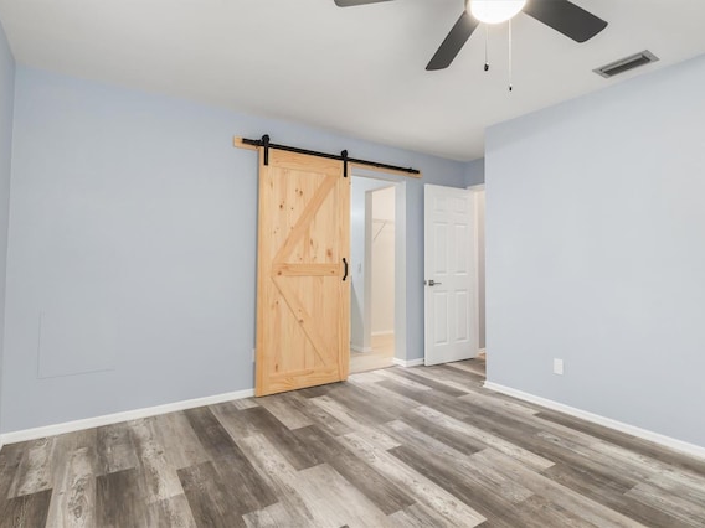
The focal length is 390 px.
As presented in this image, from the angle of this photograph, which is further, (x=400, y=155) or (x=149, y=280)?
(x=400, y=155)

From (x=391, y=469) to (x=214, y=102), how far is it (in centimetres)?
310

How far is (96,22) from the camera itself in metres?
2.27

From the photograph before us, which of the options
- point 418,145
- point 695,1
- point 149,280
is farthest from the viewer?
point 418,145

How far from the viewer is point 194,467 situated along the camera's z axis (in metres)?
2.27

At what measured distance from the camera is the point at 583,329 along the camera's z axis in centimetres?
301

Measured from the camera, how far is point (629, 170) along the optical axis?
9.04 ft

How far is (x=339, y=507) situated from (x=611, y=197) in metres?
2.79

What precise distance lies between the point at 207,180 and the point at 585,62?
2.99m

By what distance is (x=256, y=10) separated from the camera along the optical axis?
2.14m

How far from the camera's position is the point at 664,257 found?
2563mm

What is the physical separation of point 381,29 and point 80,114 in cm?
228

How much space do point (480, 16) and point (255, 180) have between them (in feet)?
7.96

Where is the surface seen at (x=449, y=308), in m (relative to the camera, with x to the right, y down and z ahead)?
(1.19, 0.53, 4.68)

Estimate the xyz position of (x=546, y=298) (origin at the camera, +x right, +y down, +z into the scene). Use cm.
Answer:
(167, 29, 328)

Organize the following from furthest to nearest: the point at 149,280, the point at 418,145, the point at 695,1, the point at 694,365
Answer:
the point at 418,145 → the point at 149,280 → the point at 694,365 → the point at 695,1

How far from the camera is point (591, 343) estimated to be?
2956 mm

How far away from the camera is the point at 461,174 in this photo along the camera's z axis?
508cm

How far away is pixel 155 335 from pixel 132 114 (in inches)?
68.6

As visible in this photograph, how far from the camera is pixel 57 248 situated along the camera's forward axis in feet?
9.18

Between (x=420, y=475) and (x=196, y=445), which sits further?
(x=196, y=445)

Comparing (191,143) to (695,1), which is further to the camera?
(191,143)

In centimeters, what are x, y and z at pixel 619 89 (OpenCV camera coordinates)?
(198, -129, 282)
